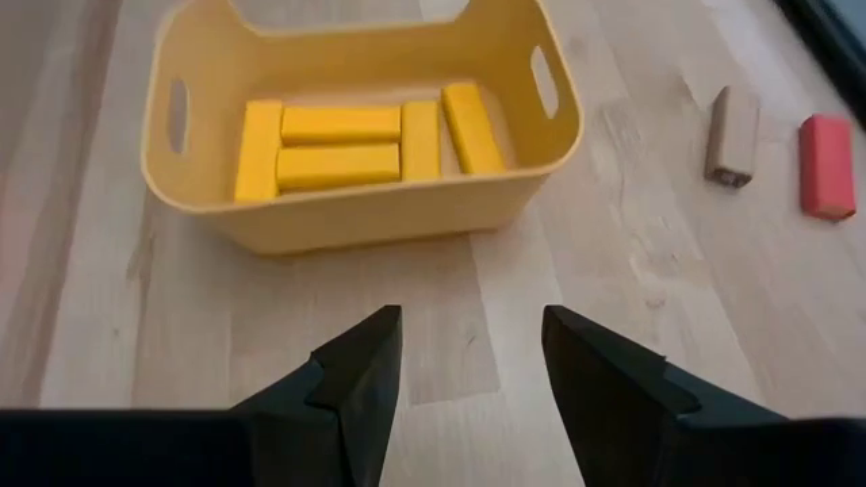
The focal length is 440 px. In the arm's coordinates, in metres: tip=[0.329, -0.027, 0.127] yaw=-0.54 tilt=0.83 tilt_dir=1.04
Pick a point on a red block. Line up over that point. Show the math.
Red block: at (824, 167)
Where the gripper would land: (458, 396)
Offset right in the image ≈ 0.237 m
Offset up in the image ≈ 0.139 m
Image right, in the arm's axes = (cos(yaw), sin(yaw)) = (cos(-0.54), sin(-0.54)) = (0.858, -0.514)
Image up, in the arm's axes = (-sin(yaw), cos(yaw)) = (0.514, 0.858)
Move = offset right × image right + offset up × image up = 0.237 × (0.858, -0.514) + 0.139 × (0.514, 0.858) = (0.275, -0.003) m
Target = tip + move = (0.329, -0.027) + (0.275, -0.003) = (0.604, -0.030) m
Distance to move = √(0.275² + (-0.003)²) = 0.275 m
Lined up before moving (within 0.02 m)? 0.275 ≥ 0.02, so no
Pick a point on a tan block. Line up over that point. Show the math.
Tan block: at (734, 135)
Where the gripper would land: (458, 396)
Offset right in the image ≈ 0.185 m
Offset up in the image ≈ 0.162 m
Image right, in the arm's axes = (cos(yaw), sin(yaw)) = (cos(-0.54), sin(-0.54)) = (0.858, -0.514)
Image up, in the arm's axes = (-sin(yaw), cos(yaw)) = (0.514, 0.858)
Move = offset right × image right + offset up × image up = 0.185 × (0.858, -0.514) + 0.162 × (0.514, 0.858) = (0.242, 0.044) m
Target = tip + move = (0.329, -0.027) + (0.242, 0.044) = (0.571, 0.017) m
Distance to move = √(0.242² + 0.044²) = 0.246 m
Lined up before moving (within 0.02 m)? 0.246 ≥ 0.02, so no
